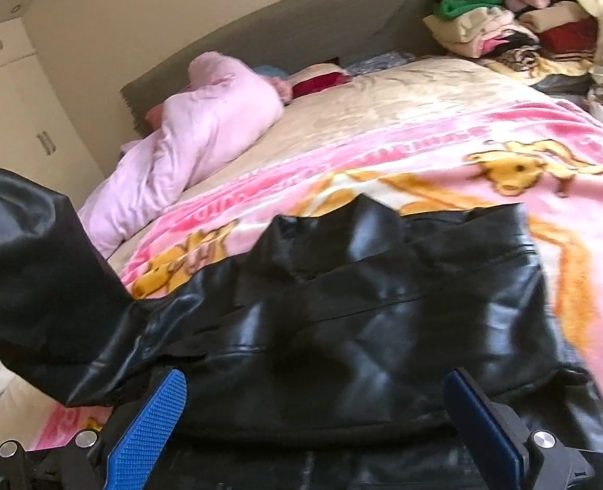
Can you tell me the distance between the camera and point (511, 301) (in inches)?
8.05

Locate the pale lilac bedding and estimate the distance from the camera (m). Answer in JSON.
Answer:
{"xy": [213, 117], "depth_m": 0.920}

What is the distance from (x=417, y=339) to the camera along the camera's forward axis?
0.729 ft

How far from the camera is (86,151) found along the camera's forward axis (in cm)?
240.6

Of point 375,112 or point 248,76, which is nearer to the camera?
point 375,112

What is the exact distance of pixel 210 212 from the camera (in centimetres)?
64.7

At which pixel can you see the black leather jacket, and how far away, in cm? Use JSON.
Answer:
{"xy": [370, 326], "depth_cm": 24.7}

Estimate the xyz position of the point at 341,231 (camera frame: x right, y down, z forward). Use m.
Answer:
(0.045, -0.016, 0.369)

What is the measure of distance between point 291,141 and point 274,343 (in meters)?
0.76

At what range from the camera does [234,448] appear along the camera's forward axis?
21.6 centimetres

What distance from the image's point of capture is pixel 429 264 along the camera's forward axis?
0.884 feet

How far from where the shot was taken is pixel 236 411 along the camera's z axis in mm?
234

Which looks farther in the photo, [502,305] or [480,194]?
[480,194]

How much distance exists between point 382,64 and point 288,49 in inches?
22.67

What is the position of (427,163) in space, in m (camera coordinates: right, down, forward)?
(0.202, -0.137, 0.484)

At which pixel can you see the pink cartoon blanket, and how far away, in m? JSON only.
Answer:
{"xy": [579, 201], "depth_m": 0.280}

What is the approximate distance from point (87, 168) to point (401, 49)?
2.68 m

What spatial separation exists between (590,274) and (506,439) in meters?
0.27

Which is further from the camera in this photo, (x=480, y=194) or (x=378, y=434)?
(x=480, y=194)

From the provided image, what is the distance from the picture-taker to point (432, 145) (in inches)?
20.82
